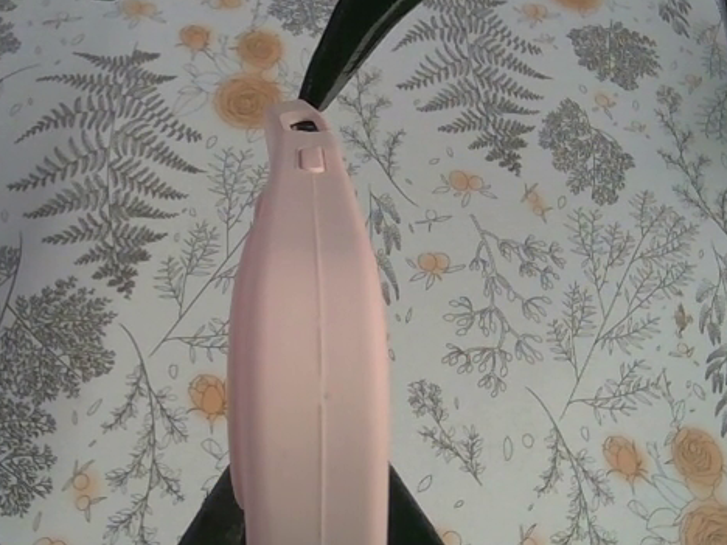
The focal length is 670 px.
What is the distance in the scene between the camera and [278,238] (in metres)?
0.07

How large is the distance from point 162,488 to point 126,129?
0.634ft

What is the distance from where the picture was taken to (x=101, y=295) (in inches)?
12.61

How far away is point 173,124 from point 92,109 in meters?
0.05

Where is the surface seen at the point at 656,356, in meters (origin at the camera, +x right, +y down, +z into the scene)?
(0.153, 0.044, 0.371)

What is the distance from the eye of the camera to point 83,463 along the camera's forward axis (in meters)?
0.29

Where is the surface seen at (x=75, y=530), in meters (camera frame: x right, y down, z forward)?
(-0.123, 0.110, 0.277)

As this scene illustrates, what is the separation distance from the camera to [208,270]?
13.30 inches

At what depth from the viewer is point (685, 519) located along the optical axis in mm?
338

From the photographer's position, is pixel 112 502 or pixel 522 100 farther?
pixel 522 100

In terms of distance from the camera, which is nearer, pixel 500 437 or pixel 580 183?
pixel 500 437

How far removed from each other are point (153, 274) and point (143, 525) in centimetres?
11.8

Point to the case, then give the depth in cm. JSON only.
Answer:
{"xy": [314, 350], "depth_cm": 6.0}

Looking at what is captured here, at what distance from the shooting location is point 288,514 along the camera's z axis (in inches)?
2.38

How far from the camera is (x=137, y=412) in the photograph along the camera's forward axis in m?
0.30

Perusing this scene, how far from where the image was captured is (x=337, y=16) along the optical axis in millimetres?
166

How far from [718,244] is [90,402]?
14.07 inches

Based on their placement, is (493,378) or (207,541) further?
(493,378)
